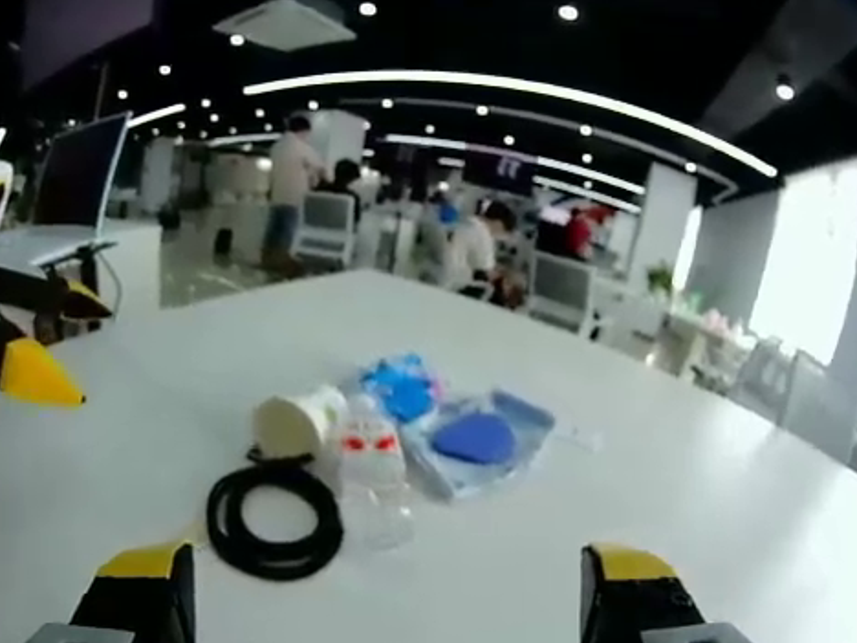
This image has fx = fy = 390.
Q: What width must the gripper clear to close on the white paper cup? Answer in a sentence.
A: I'd say 5.1cm.
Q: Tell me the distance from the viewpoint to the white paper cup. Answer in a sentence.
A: That's 32.3cm.
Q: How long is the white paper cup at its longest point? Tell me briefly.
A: About 8.0cm.
